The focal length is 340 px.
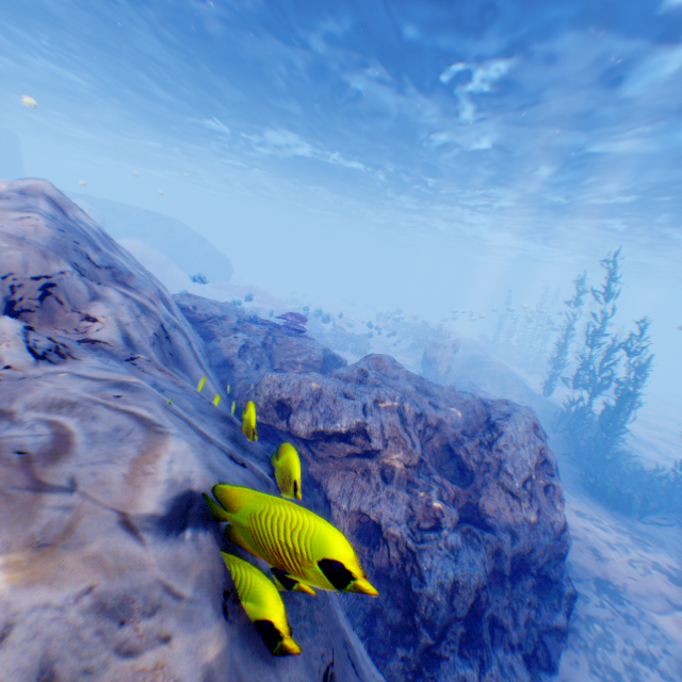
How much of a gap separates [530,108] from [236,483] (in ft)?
53.9

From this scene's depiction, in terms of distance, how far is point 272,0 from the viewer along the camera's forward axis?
1036 cm

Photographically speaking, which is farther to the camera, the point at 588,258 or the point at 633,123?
the point at 588,258

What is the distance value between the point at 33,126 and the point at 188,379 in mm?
50594

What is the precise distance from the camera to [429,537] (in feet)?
15.1

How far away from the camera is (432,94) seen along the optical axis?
13453mm

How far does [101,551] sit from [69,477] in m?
0.34

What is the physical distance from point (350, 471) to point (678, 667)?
223 inches

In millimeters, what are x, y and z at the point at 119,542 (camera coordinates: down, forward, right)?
(785, 1325, -859)

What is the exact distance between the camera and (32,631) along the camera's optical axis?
1.04 metres

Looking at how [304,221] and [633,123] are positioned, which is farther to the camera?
[304,221]

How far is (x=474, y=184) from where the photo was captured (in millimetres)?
23141

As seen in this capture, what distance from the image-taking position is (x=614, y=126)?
12.8 m

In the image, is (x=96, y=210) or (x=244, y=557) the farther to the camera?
(x=96, y=210)

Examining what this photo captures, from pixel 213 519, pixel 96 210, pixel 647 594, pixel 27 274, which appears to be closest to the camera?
pixel 213 519

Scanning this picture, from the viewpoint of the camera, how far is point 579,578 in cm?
632

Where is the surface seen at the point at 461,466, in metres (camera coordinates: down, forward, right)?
(2.26, 6.16, 2.18)

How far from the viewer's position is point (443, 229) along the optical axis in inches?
1692

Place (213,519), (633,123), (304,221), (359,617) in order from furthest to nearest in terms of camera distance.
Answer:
(304,221), (633,123), (359,617), (213,519)

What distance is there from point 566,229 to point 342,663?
35.3 metres

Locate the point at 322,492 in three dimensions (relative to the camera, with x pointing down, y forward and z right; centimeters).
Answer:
(248, 558, -31)

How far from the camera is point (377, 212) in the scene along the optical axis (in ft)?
136

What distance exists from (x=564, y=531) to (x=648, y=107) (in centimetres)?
1392
